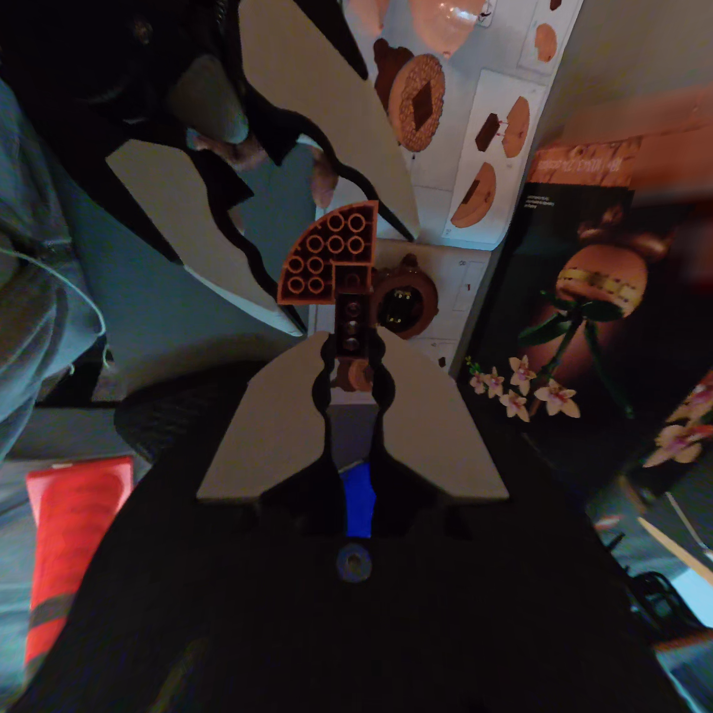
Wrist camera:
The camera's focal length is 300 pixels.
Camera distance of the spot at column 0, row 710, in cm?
213 centimeters.
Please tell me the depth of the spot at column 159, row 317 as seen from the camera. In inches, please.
11 inches.
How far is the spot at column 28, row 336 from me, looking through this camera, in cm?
21 centimeters.
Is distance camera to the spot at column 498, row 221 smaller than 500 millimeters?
Yes.
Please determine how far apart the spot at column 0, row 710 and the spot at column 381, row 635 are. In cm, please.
412 centimeters.
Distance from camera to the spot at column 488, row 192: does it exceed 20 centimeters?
Yes.
